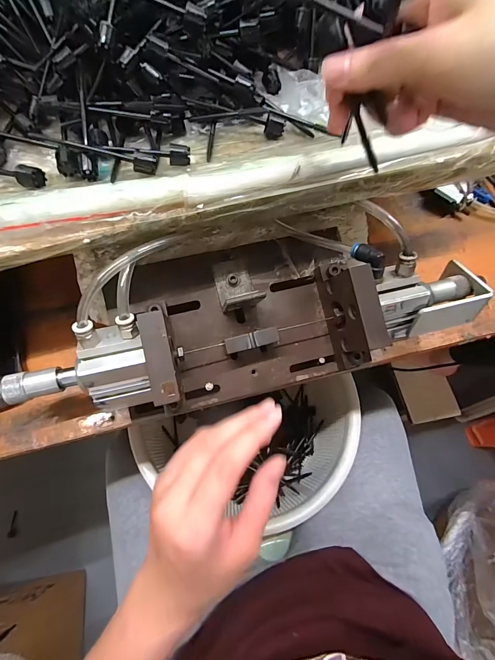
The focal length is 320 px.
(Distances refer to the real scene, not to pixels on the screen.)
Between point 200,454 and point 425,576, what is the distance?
375mm

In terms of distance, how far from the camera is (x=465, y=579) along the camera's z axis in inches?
25.69

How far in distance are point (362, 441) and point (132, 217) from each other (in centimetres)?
45.5

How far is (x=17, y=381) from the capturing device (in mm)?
248

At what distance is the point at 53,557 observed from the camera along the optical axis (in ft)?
2.631

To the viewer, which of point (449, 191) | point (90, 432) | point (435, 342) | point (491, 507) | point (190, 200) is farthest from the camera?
point (491, 507)

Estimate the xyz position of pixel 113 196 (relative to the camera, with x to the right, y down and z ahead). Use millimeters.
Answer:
(-96, -95, 223)

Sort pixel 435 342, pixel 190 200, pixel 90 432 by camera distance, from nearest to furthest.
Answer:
pixel 190 200 < pixel 90 432 < pixel 435 342

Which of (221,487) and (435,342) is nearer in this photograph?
(221,487)

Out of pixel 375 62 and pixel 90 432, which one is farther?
pixel 90 432

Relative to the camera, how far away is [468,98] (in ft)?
0.520

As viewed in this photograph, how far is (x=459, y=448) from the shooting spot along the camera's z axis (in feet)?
3.476

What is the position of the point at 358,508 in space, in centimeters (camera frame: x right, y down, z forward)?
(14.9, 24.3, 44.0)

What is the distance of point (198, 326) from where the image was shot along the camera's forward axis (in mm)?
313

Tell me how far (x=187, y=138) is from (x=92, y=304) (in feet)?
0.536

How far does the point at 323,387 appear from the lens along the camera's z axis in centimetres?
59.1

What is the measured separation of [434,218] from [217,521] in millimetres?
454

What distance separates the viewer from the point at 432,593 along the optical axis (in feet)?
1.236

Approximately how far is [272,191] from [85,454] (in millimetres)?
912

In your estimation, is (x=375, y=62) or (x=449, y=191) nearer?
(x=375, y=62)

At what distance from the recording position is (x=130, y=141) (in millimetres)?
265

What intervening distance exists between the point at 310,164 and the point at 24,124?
228 millimetres

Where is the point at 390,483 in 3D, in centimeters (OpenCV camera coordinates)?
(20.0, 21.7, 46.0)
